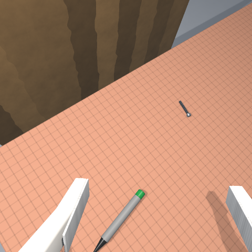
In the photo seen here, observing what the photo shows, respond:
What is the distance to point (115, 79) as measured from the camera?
1.102m

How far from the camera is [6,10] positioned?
1.700 ft

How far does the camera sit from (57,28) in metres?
0.644

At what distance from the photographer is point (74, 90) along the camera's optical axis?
95.2 centimetres

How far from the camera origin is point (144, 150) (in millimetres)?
443

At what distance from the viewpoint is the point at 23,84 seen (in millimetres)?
734

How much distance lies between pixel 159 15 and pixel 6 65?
61.8cm

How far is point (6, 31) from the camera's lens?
0.557 metres

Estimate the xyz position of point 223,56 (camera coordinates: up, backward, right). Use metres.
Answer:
(0.185, -0.565, 0.259)

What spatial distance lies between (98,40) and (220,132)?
54.5 centimetres

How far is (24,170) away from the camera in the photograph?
1.344 ft

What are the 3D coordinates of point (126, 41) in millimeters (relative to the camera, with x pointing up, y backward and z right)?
(346, -907, 6)

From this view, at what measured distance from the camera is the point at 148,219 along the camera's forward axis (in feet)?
1.289

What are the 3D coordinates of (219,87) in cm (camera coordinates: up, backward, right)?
(9.3, -52.2, 22.9)
